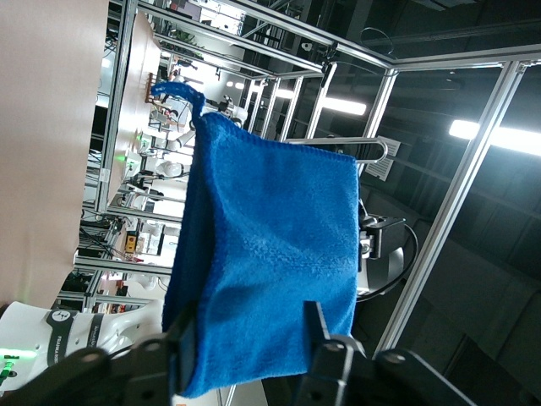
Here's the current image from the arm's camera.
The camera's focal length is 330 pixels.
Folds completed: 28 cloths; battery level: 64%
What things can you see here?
A blue cloth, dark gripper fingers, white robot arms, metal frames, tabletops, cables and ceiling lights.
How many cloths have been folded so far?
28 cloths
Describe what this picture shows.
A blue cloth hangs in front of a gripper's dark fingers, with metal framing, white robot arms and ceiling lights behind it.
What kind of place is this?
It looks like an indoor robotics workspace with metal frames and tables.
nearer the camera? pixel x=446, y=202 or pixel x=270, y=264
pixel x=270, y=264
